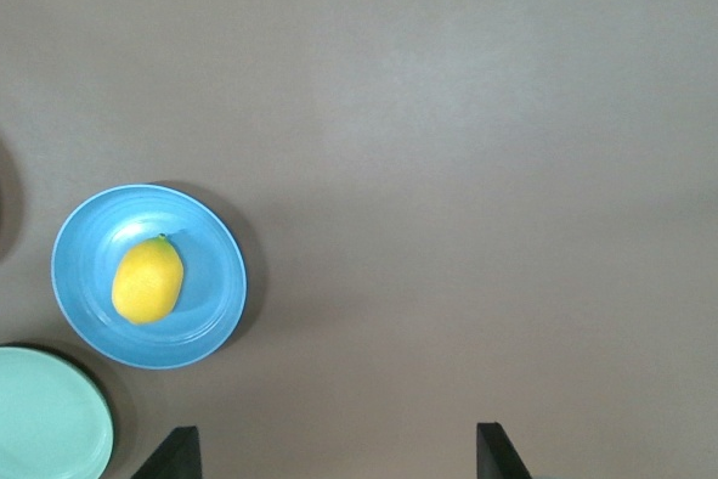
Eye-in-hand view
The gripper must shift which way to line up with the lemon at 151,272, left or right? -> Left, I think.
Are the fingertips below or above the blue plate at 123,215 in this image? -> The fingertips appear below the blue plate at 123,215 in the image.
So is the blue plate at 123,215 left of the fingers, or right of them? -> Going by the photo, left.
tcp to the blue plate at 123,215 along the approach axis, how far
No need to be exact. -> About 0.34 m along the axis.
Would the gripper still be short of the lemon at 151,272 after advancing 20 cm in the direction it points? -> yes
